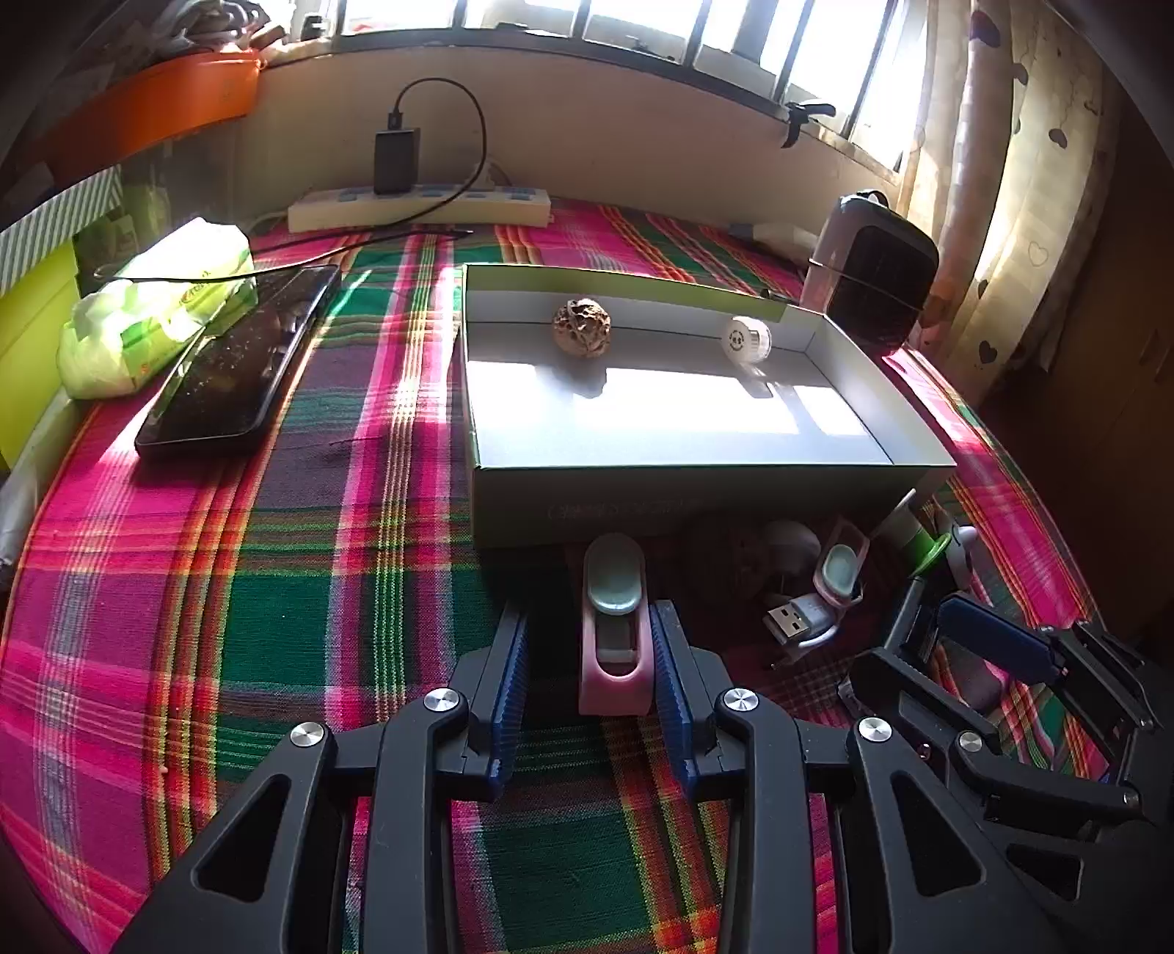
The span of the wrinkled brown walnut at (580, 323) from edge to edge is 27 mm.
